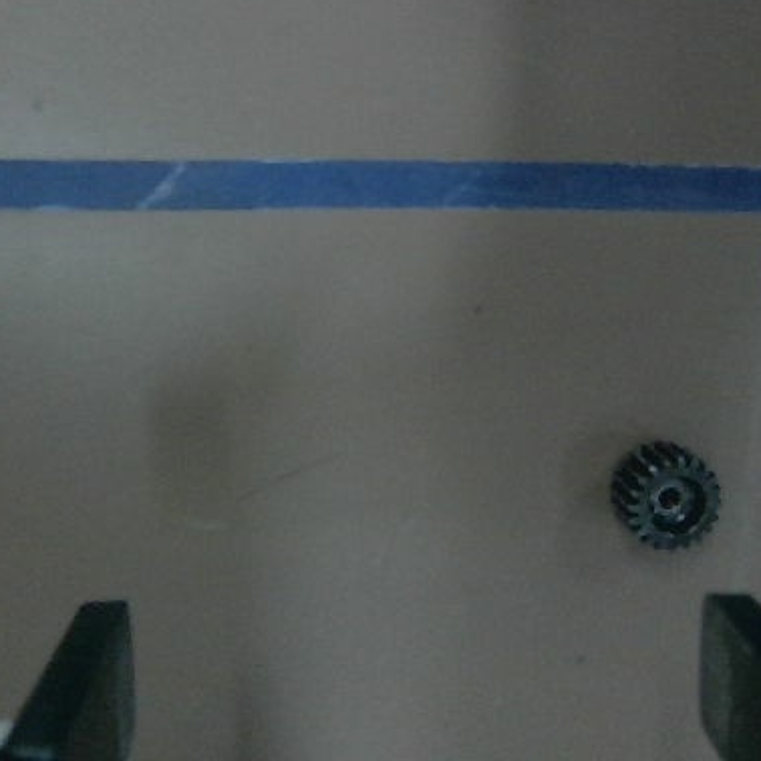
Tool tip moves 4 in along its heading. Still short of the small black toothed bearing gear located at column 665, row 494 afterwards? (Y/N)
N
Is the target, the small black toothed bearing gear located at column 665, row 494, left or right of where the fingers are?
right
